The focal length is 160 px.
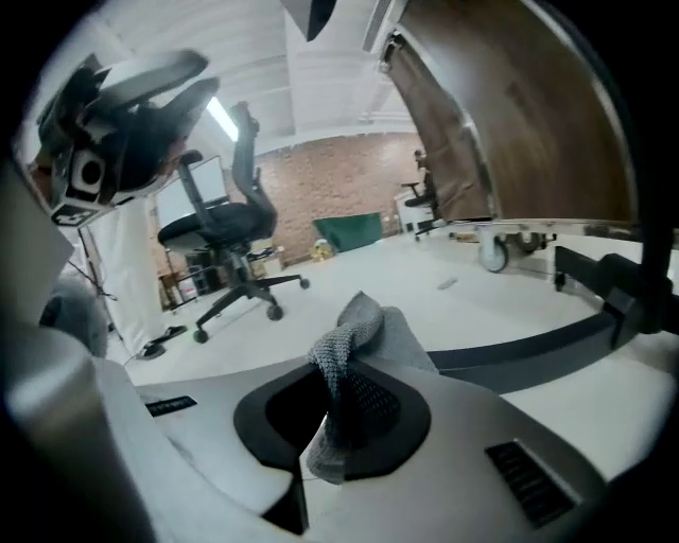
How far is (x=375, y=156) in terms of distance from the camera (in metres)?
3.446

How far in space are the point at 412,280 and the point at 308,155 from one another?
3.769 m

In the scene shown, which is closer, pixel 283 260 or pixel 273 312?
pixel 273 312

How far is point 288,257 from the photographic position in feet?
11.324

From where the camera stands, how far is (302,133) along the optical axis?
10.065 feet

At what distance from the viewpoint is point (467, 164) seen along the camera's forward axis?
418mm

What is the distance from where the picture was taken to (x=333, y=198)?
3439 mm

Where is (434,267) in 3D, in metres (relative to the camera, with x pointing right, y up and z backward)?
(0.486, 0.002, -0.741)

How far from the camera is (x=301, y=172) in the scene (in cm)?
322.1

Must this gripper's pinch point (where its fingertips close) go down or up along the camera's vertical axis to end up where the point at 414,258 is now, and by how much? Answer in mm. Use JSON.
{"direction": "up", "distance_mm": 122}

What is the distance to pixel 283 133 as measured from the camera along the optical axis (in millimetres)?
2929

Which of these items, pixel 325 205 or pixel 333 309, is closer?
pixel 333 309

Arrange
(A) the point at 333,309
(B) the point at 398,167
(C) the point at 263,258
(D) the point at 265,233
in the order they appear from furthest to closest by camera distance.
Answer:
1. (B) the point at 398,167
2. (C) the point at 263,258
3. (D) the point at 265,233
4. (A) the point at 333,309

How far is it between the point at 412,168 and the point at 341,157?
192.8cm

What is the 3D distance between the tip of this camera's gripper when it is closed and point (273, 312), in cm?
63.8

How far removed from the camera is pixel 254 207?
0.694m

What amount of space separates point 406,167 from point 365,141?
125.6cm

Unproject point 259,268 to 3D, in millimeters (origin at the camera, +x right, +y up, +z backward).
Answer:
(-1445, -14, -2750)

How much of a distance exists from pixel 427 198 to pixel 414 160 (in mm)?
3347

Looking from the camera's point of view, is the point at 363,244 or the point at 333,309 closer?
the point at 333,309

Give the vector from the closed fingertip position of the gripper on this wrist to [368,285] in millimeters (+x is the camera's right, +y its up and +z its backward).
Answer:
(159, -37, -692)

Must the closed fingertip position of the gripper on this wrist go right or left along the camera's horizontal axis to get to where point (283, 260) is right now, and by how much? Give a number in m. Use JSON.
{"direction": "left", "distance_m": 1.198}

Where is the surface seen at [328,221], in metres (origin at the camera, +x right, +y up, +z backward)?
(-0.182, 0.842, -2.793)

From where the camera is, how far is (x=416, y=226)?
3530 millimetres

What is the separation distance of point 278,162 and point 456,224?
380.8 cm

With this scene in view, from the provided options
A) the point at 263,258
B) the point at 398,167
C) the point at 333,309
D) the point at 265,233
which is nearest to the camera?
the point at 333,309

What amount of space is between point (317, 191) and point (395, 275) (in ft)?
10.367
